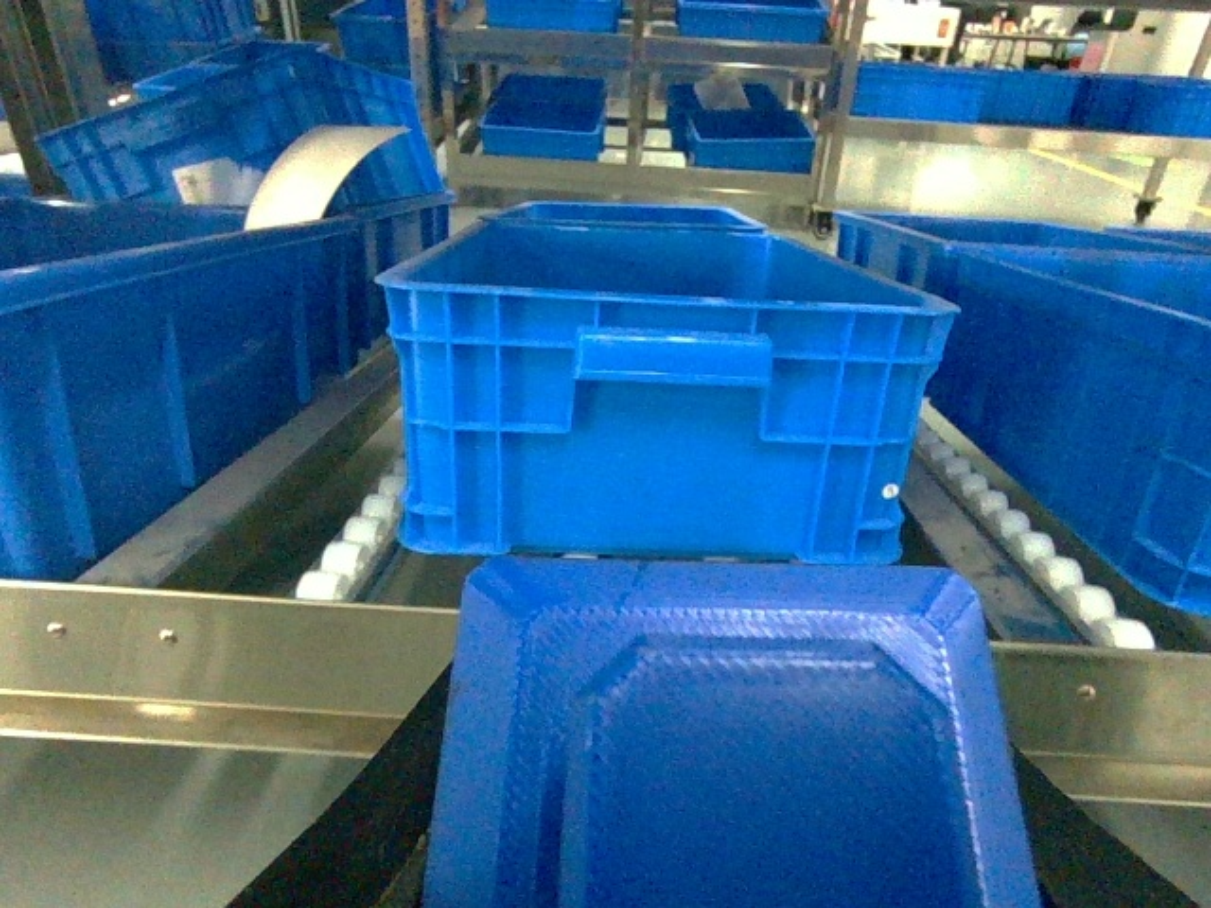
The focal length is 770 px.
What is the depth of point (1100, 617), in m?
0.46
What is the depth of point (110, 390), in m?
0.42
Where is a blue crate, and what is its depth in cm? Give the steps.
Position in the image: (587, 379)
Edge pixels: (405, 384), (921, 397)
Apparent span = √((921 − 405)² + (397 − 384)²) = 516 px
Actual span ≈ 28.9 cm
Distance from the camera = focal length × actual span / apparent span = 770 × 28.9 / 516 = 43.1 cm
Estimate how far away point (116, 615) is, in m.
0.38
